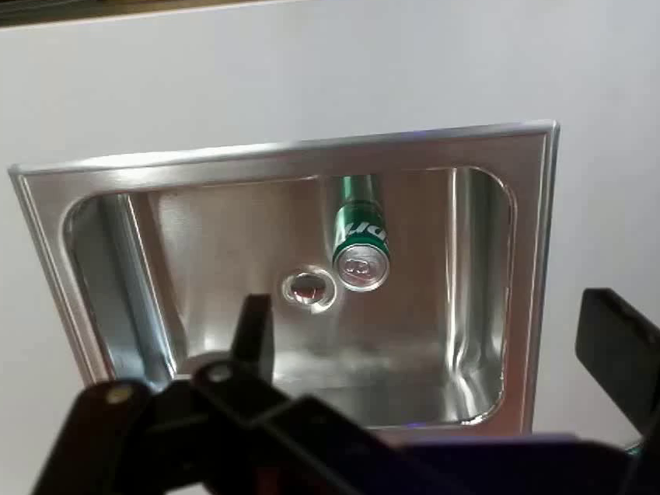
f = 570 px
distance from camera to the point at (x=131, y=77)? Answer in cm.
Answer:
47.1
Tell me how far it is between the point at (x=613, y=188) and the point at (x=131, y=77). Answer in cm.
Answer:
43.1
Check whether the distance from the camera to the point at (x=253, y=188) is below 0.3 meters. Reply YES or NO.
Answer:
NO
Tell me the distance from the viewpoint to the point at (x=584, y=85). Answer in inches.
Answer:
18.7
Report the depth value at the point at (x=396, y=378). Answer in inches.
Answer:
27.9
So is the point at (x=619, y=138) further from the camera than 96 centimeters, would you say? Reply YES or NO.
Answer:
NO
